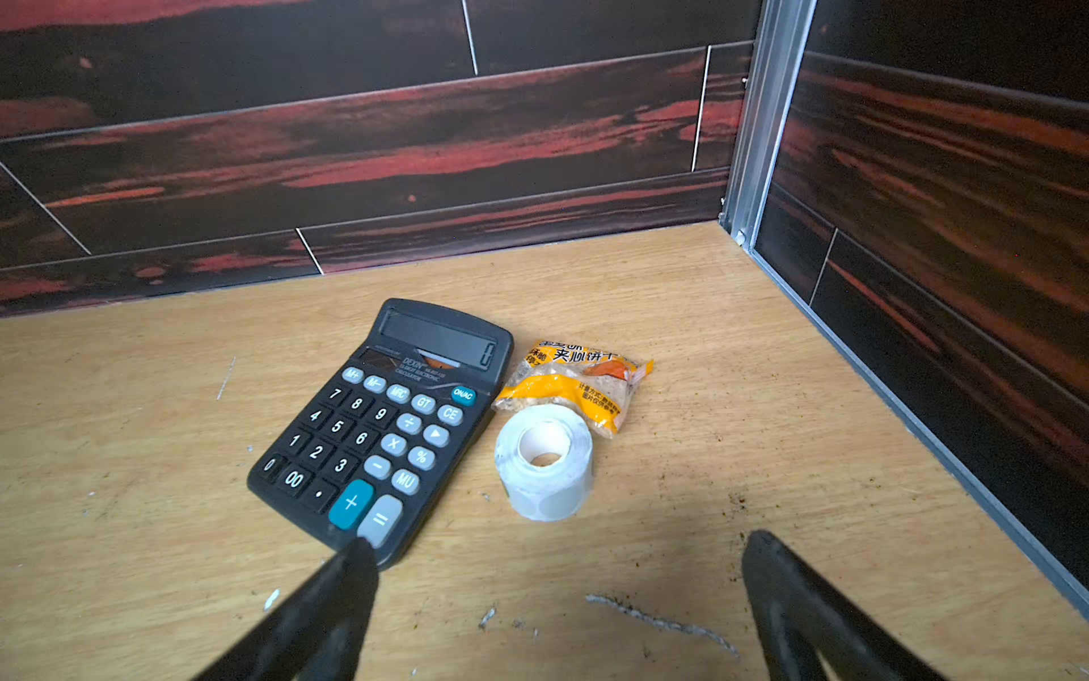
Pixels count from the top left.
The camera defines the axes x right, y down, z forward. What's the position of the tape roll relative to it in meters?
Answer:
(-0.006, 0.052, 0.215)
What translation vector, in meters, points from the camera to the black calculator? Axes: x right, y down, z forward.
Answer:
(-0.115, 0.073, 0.215)
